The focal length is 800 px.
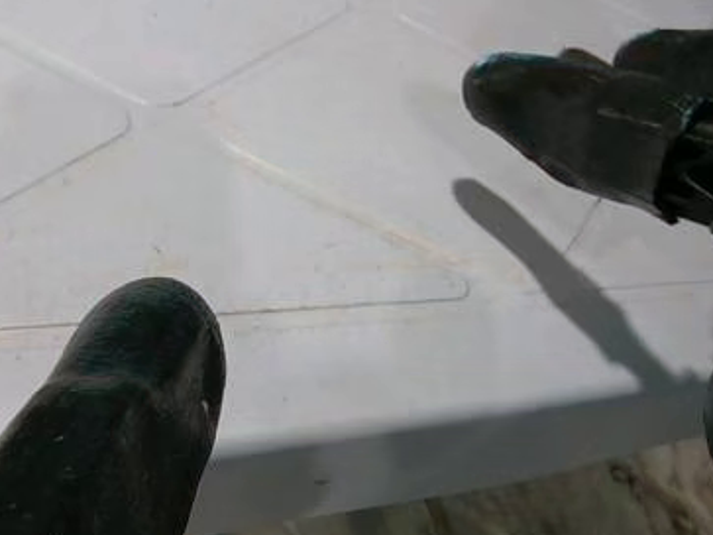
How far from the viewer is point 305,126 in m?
0.23

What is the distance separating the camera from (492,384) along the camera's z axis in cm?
18.0

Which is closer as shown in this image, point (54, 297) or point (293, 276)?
point (54, 297)

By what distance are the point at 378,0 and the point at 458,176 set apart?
0.09 metres

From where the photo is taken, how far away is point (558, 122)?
0.591 feet

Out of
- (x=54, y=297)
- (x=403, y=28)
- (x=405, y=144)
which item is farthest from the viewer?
(x=403, y=28)

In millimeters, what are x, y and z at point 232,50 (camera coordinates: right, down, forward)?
(-36, -64, 242)

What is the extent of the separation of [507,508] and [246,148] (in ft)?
2.89

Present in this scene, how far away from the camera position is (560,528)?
3.261ft

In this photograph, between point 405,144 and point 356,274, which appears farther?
point 405,144

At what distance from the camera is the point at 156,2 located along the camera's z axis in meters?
0.25

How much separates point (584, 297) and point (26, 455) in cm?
17.0

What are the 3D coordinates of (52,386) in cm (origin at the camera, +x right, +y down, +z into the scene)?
(-2.8, 1.1, 7.6)

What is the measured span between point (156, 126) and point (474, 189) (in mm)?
89

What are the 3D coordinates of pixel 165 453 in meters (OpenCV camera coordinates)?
(-0.019, 0.019, 0.081)

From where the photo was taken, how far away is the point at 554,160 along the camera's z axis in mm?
186

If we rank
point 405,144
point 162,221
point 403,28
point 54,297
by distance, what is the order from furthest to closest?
point 403,28 > point 405,144 > point 162,221 > point 54,297

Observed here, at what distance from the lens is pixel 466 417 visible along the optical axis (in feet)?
0.57

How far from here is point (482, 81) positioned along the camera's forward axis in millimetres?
200

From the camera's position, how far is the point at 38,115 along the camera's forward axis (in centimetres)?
19.8

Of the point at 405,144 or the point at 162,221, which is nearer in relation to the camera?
the point at 162,221

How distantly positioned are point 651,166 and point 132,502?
0.12m

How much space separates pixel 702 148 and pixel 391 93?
0.12m
